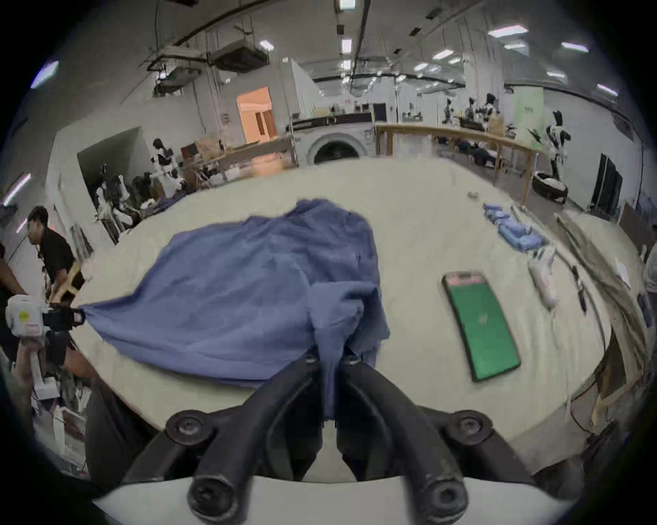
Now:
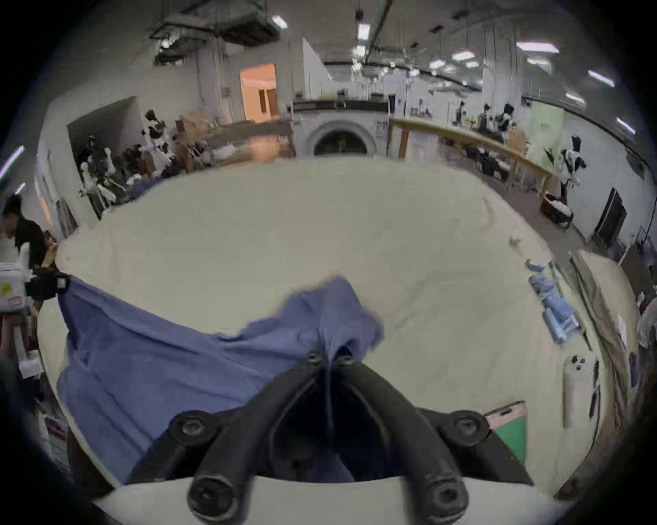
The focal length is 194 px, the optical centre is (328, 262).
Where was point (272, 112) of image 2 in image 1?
[271, 133]
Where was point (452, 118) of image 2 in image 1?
[442, 117]
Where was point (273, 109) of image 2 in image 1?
[271, 130]
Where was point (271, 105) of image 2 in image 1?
[269, 126]
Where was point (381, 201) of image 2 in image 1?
[365, 183]
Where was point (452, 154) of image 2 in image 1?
[444, 151]
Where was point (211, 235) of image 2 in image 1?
[247, 215]
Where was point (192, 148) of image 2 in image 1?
[199, 173]
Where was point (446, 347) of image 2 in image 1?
[407, 244]
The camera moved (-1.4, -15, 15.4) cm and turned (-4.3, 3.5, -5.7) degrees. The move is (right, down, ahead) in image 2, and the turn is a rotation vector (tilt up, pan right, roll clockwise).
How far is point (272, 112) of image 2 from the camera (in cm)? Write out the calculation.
Match in image 1: (271, 133)
Lens distortion: too large to triangulate
Depth by eye ≈ 455.1 cm
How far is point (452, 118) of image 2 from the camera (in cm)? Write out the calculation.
Match in image 1: (442, 117)
Lens distortion: too large to triangulate
Depth by eye ≈ 405.3 cm
